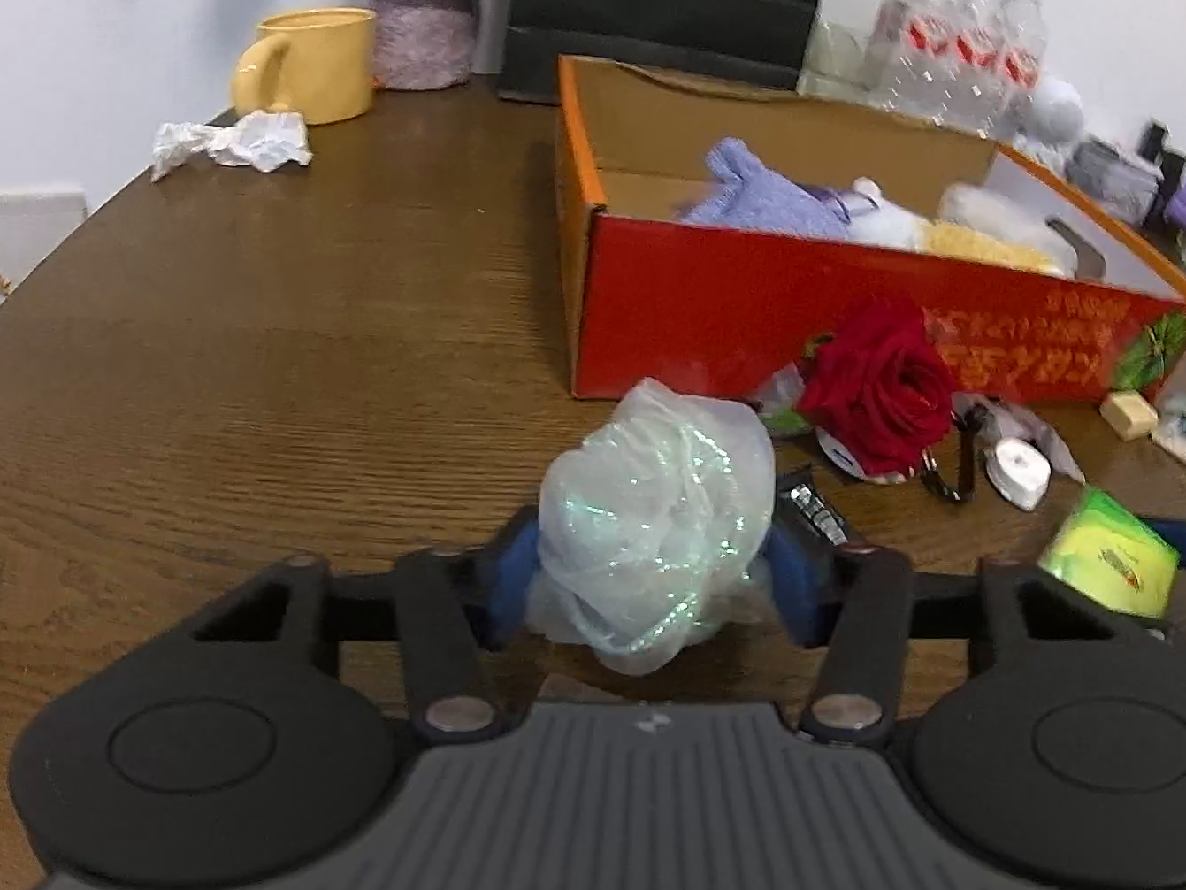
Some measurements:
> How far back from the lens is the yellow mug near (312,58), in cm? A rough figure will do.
approx. 39cm
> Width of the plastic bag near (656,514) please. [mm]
approx. 43mm
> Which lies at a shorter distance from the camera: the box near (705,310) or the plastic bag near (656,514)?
the plastic bag
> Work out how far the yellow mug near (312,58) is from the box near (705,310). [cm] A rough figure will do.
approx. 37cm
